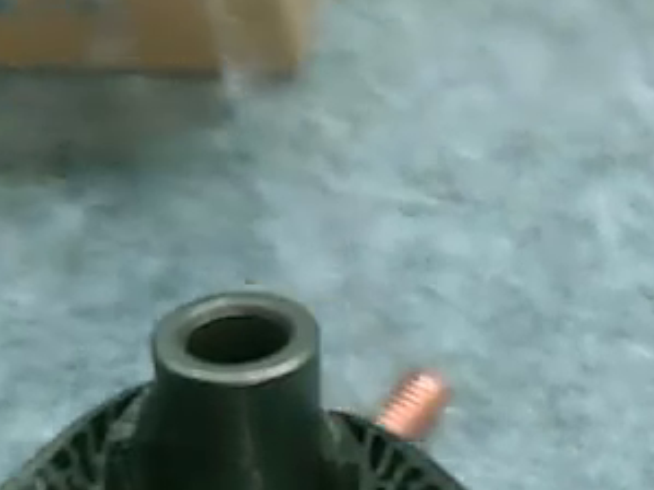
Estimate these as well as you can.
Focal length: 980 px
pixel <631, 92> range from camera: 20 cm
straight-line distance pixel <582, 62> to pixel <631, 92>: 1 cm
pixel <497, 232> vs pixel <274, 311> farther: pixel <497, 232>
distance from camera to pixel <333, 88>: 21 cm
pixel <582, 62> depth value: 20 cm
